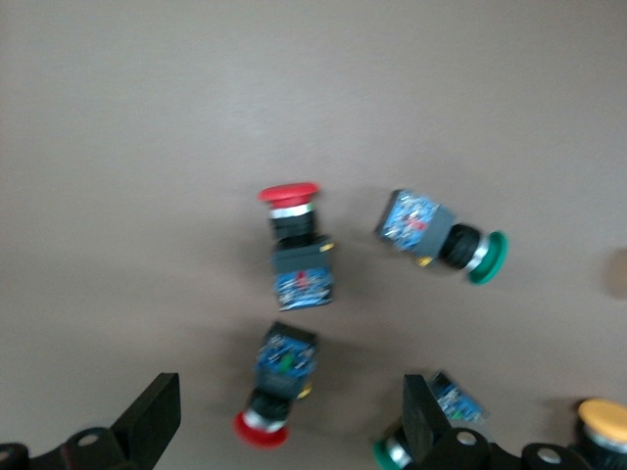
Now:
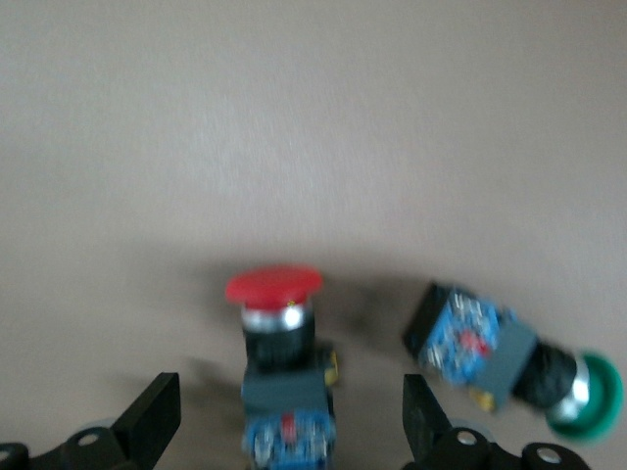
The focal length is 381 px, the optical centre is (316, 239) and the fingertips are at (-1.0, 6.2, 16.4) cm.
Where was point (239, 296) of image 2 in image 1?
[266, 198]
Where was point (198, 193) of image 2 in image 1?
[233, 137]
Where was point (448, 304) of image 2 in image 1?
[400, 200]
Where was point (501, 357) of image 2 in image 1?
[432, 232]
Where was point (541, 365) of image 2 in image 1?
[457, 236]
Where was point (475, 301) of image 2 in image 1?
[419, 198]
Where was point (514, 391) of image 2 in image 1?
[440, 252]
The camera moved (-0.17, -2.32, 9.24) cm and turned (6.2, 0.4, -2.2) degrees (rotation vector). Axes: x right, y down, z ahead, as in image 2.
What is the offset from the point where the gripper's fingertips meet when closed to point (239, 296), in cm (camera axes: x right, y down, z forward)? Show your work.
In image 1: (266, 198)
Lens distortion: small
Without the rotation = (266, 198) rotated by (-6.2, -0.4, 2.2) degrees = (264, 237)
Shift in y = 237 - 296 = -59 px
Pixels from centre = 237 - 239 = -2 px
Depth = (focal length × move down - pixels from centre × move ahead) / shift = (381 × (-2.32) - (-2) × 9.24) / (-59) = (-883.92 - (-18.48)) / (-59) = -865.44 / (-59) = 14.7 cm
Right of the camera = (x - centre x) × depth / focal length = (239 - 316) × 14.7 / 381 = -3.0 cm
Down from the camera = (y - centre y) × depth / focal length = (296 - 239) × 14.7 / 381 = 2.2 cm
Offset = (right, down, depth) - fingertips = (-3.0, 2.2, 14.7) - (-1.0, 6.2, 16.4) = (-2.0, -4.0, -1.7) cm
Would closing now pinch that exact spot? no
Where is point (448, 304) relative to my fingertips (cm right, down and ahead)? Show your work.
In image 1: (400, 200)
Lens distortion: small
Without the rotation = (400, 200) rotated by (-6.2, -0.4, 2.2) degrees = (397, 245)
Shift in y = 245 - 304 = -59 px
Pixels from centre = 245 - 239 = 6 px
Depth = (focal length × move down - pixels from centre × move ahead) / shift = (381 × (-2.32) - 6 × 9.24) / (-59) = (-883.92 - 55.44) / (-59) = -939.36 / (-59) = 15.9 cm
Right of the camera = (x - centre x) × depth / focal length = (448 - 316) × 15.9 / 381 = 5.5 cm
Down from the camera = (y - centre y) × depth / focal length = (304 - 239) × 15.9 / 381 = 2.7 cm
Offset = (right, down, depth) - fingertips = (5.5, 2.7, 15.9) - (-1.0, 6.2, 16.4) = (6.5, -3.5, -0.5) cm
Would closing now pinch that exact spot? no
